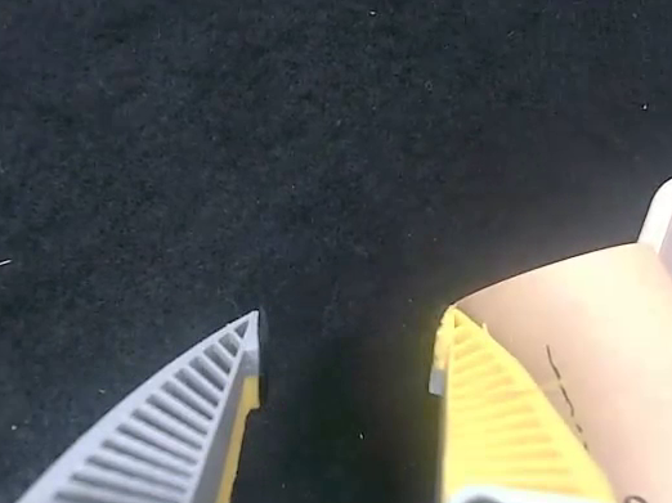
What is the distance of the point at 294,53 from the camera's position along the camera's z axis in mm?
191

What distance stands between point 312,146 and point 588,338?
9.8 centimetres

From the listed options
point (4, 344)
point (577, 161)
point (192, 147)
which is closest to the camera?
point (4, 344)

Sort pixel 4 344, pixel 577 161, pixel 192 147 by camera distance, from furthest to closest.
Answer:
pixel 577 161
pixel 192 147
pixel 4 344

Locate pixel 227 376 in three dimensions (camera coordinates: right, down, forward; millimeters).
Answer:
(-19, 22, 102)

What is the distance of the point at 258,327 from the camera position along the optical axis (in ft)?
0.392

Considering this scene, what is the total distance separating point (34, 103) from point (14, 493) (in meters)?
0.107

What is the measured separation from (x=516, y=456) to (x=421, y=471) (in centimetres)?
8.2

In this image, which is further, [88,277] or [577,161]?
[577,161]

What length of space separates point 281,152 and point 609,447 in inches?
4.65

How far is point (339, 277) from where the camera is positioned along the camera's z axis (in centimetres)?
17.6

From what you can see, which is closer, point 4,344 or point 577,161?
point 4,344

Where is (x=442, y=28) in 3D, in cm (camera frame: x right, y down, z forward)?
(3.7, -7.7, 20.4)

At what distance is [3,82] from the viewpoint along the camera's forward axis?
170 millimetres

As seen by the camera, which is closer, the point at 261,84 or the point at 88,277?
the point at 88,277

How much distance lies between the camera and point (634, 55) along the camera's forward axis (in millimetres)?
216

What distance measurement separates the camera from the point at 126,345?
0.522ft

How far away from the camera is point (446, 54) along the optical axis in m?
0.202

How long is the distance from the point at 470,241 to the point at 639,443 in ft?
0.264

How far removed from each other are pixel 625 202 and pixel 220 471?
16.7 centimetres

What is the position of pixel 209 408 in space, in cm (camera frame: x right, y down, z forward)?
(-2.0, 2.5, 9.4)

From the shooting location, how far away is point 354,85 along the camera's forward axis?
0.631ft

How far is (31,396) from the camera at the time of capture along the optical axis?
0.497 feet
